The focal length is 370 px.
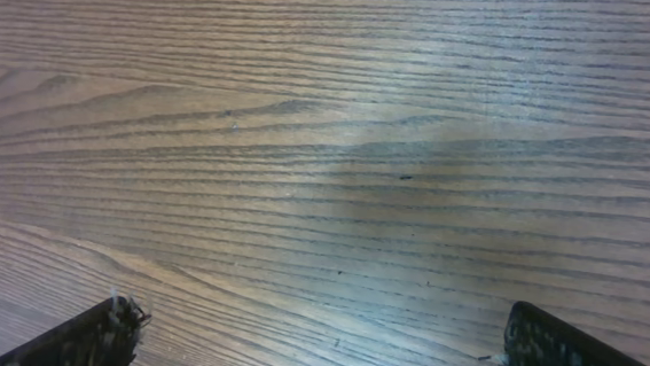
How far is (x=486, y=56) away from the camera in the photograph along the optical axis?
0.179 m

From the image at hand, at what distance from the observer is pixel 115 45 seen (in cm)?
24.5

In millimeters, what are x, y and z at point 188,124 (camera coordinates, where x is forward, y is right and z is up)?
(236, -86, 37)

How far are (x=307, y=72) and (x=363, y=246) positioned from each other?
102 mm

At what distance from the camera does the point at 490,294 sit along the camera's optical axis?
0.194 meters

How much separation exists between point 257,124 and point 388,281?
118 millimetres

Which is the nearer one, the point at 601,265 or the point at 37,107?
the point at 601,265

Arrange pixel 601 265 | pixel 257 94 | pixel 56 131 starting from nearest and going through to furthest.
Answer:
pixel 601 265, pixel 257 94, pixel 56 131

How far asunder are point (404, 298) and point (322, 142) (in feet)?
0.324

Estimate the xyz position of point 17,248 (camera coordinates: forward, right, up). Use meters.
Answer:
(0.303, -0.251, -0.053)

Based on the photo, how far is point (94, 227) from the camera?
0.897ft

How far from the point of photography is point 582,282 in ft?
0.589

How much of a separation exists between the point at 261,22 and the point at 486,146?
0.140m

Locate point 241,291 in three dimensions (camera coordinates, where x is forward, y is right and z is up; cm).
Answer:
(24.2, -5.4, -7.1)

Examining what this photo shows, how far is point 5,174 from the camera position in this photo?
295 mm

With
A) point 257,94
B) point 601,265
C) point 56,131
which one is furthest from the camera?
point 56,131

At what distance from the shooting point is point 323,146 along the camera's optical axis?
0.690ft

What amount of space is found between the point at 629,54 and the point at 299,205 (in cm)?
17.5

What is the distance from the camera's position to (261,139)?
221 mm

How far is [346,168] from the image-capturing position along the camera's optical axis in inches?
8.19

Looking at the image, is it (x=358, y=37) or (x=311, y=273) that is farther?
(x=311, y=273)

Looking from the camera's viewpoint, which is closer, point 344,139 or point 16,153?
point 344,139

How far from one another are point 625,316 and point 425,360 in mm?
100
